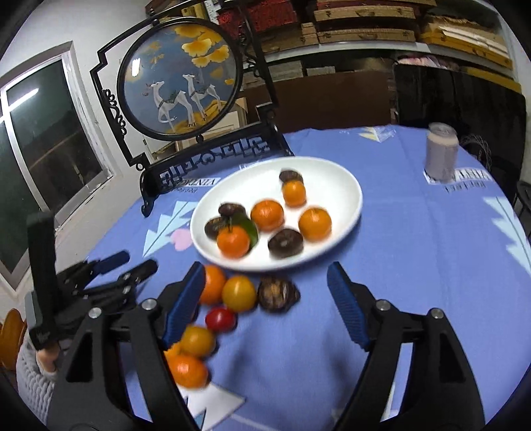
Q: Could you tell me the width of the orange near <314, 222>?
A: 1.5 inches
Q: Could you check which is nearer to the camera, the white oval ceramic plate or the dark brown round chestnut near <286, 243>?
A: The dark brown round chestnut
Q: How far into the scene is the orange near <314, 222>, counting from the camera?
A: 9.0 inches
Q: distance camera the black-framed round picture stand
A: 13.8 inches
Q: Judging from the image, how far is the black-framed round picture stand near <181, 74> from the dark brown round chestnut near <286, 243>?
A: 16.5 inches
